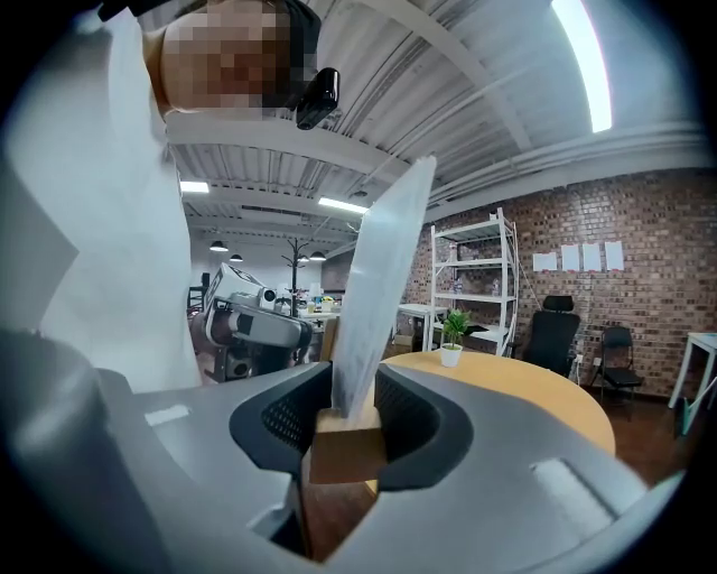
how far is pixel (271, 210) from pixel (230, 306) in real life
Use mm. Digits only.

4170

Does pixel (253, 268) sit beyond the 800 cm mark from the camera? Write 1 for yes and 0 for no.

0

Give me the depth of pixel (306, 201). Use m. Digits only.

3.410

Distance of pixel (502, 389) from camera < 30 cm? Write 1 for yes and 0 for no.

0

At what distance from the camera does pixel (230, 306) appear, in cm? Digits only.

17.9

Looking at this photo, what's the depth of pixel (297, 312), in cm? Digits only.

220.4

